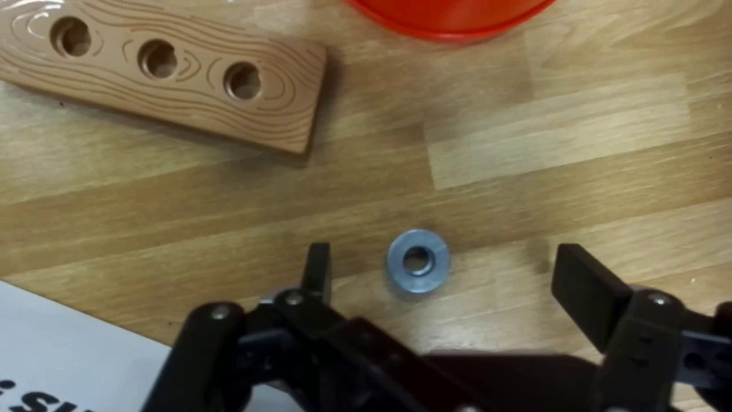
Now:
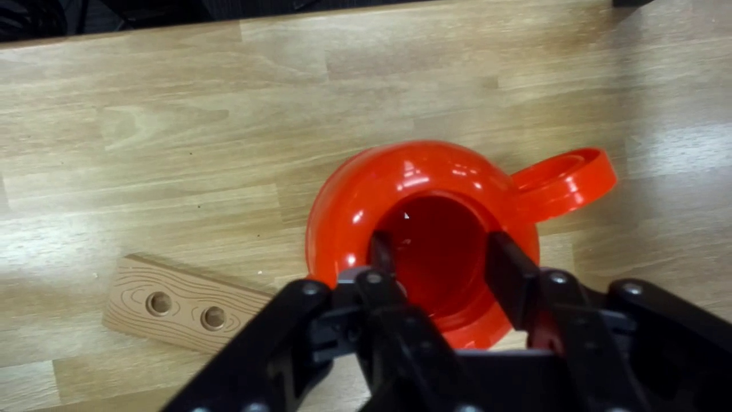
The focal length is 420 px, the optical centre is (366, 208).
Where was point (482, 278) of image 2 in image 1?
moved
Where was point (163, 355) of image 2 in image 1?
[92, 134]
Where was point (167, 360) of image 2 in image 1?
[100, 143]
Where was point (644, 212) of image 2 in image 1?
out of view
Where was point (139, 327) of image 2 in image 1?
[44, 77]
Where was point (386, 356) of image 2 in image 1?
on the gripper
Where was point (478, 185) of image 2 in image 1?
out of view
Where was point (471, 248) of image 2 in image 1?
moved
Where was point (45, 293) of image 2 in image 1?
out of view
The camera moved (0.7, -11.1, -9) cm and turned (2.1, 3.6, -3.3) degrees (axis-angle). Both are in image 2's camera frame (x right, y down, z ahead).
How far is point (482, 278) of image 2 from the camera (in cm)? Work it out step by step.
Match in image 1: it moved, so can't triangulate
Depth ~ 17.7 cm
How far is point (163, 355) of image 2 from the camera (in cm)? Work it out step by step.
Match in image 1: (92, 134)
Lens distortion: small
With the camera's turn undone = (92, 134) rotated by (-2.1, -3.6, 3.3) degrees = (59, 130)
Shift in y = 130 - 355 = -225 px
Pixels from centre = 130 - 208 = -78 px
Depth = (focal length * move down - pixels from centre * move ahead) / shift = (420 * (-11.1) - (-78) * (-9)) / (-225) = (-4662 - 702) / (-225) = -5364 / (-225) = 23.8 cm
